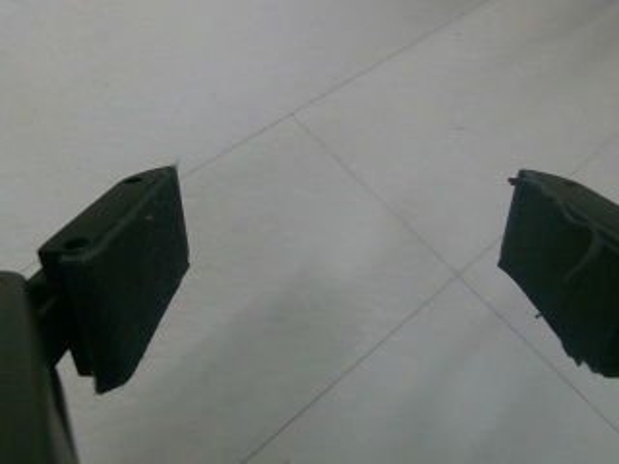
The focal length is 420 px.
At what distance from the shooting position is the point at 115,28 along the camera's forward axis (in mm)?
200

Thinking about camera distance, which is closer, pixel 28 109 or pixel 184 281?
pixel 184 281

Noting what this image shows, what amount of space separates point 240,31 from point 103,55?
6.3cm

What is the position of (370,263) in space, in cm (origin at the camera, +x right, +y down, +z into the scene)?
(2.0, 1.1, 14.0)

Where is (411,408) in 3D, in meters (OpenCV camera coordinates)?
(0.029, 0.050, 0.118)

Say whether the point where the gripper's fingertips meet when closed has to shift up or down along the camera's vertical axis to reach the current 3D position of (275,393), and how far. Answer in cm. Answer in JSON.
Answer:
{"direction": "down", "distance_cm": 5.1}

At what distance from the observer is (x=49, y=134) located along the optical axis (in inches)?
6.59

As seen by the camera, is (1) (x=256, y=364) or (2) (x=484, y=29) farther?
(2) (x=484, y=29)

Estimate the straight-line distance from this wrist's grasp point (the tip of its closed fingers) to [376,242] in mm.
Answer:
41

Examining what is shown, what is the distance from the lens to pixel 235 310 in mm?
132

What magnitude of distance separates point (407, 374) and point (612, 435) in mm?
58

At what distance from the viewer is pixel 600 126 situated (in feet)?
0.556

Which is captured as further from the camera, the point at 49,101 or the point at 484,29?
the point at 484,29

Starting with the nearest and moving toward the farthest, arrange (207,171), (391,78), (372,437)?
(372,437), (207,171), (391,78)

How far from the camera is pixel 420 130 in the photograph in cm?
16.9

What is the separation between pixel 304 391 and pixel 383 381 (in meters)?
0.023

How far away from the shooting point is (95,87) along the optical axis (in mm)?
180

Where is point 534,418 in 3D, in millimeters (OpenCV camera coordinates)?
(64, 53, 117)

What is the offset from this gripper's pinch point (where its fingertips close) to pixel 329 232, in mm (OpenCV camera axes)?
(0, 5, 38)

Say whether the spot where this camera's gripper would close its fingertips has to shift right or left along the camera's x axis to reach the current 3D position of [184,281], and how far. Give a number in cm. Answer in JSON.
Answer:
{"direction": "left", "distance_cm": 4.7}

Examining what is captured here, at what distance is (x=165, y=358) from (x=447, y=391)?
83 mm

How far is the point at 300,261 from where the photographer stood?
0.460ft

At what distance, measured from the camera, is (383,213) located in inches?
5.89

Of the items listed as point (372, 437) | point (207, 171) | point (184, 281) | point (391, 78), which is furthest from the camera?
point (391, 78)

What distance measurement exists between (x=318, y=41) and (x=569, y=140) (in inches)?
4.61

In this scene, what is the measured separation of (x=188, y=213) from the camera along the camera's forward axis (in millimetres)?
150
